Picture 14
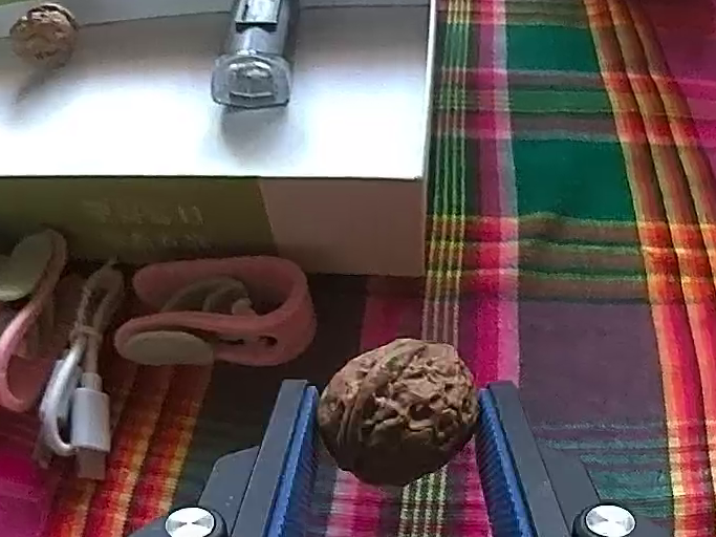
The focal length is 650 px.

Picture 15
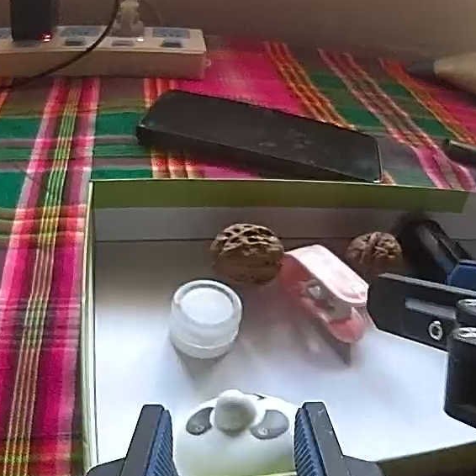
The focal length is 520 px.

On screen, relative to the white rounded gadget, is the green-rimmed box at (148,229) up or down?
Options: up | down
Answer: up
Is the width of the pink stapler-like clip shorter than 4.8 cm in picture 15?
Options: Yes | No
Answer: Yes
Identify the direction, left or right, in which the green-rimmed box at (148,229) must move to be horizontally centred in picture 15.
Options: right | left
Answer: right
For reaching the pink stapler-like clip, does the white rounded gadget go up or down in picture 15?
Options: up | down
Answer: up
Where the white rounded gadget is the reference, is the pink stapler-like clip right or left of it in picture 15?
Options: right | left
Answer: right
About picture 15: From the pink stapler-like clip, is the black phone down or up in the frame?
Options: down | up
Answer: up
